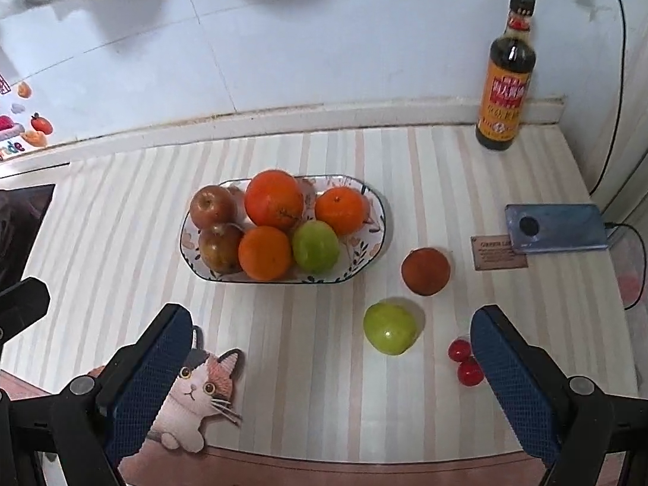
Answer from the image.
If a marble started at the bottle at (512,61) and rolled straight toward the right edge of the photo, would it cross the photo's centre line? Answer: no
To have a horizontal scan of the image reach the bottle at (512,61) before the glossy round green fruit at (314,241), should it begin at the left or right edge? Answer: right
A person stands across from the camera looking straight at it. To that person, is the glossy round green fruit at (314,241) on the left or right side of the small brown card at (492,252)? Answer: right
